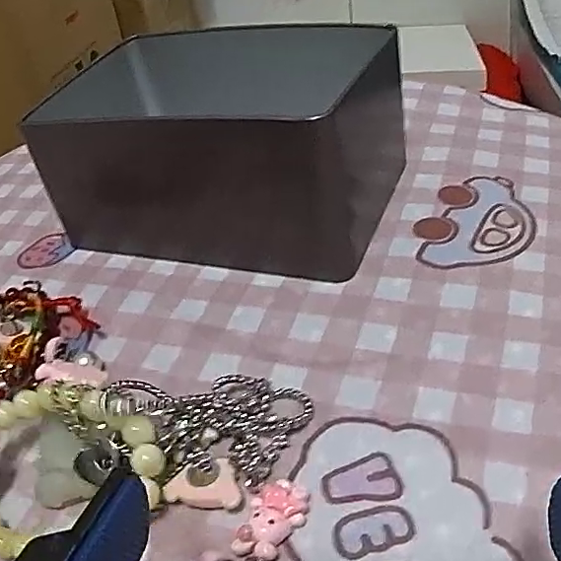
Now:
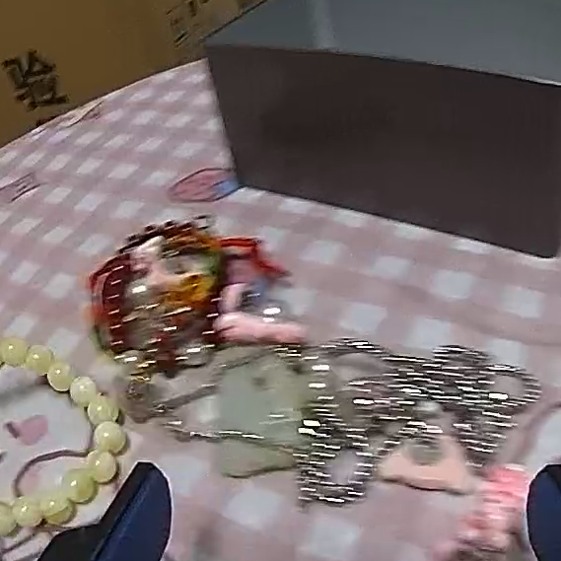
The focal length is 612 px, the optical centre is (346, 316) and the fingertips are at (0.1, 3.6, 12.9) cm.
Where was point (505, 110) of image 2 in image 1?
[275, 150]
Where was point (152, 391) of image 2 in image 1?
out of view
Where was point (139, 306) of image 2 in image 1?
out of view
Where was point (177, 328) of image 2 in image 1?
[7, 383]
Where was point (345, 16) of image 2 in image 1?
[161, 77]
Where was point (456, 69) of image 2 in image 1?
[219, 119]
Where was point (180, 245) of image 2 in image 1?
[17, 308]
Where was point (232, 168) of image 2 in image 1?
[65, 232]
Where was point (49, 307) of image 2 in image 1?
out of view
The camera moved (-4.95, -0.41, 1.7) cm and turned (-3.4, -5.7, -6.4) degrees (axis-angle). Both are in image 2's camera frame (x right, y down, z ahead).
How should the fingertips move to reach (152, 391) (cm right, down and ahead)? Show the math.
In image 1: out of view, so can't triangulate
Depth ≈ 18.6 cm
Right of the camera ≈ -6.1 cm
Down from the camera ≈ 2.4 cm
From the fingertips = (right, down, depth) - fingertips = (-6.1, 2.4, 18.6) - (0.1, 3.6, 12.9) = (-6.2, -1.2, 5.7) cm
Is that point where the fingertips would close? no
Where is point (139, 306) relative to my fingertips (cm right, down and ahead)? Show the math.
In image 1: out of view, so can't triangulate
Depth ≈ 20.3 cm
Right of the camera ≈ -7.1 cm
Down from the camera ≈ -0.3 cm
From the fingertips = (right, down, depth) - fingertips = (-7.1, -0.3, 20.3) - (0.1, 3.6, 12.9) = (-7.2, -3.9, 7.4) cm
Is that point where the fingertips would close? no
